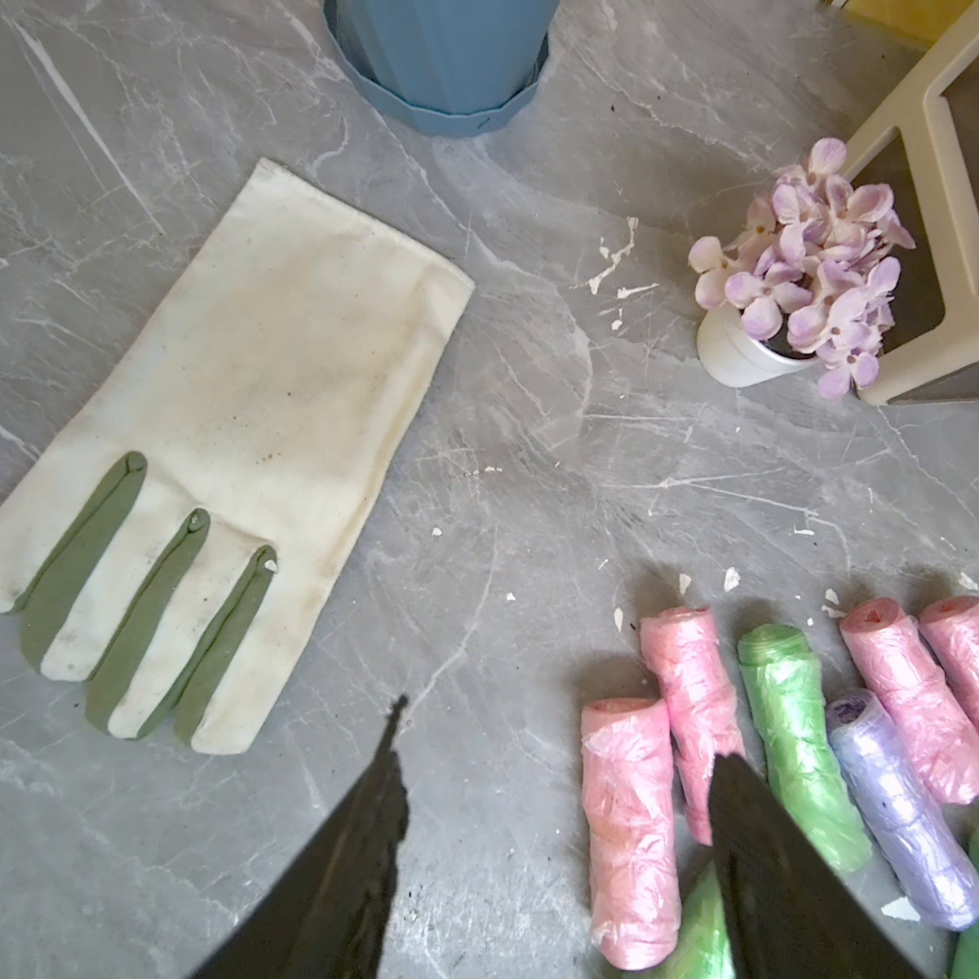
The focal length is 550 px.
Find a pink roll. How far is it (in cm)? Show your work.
Position in the image: (629, 821)
Endpoints: (590, 836), (674, 832)
Size in the image = sqrt((674 - 590)**2 + (836 - 832)**2) = 84 px
Real size ~ 3.9 cm
Distance from the camera = focal length * real size / size in the image = 550 * 3.9 / 84 = 25.5 cm
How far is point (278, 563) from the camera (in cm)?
25.7
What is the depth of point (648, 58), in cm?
38.0
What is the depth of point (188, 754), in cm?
24.3
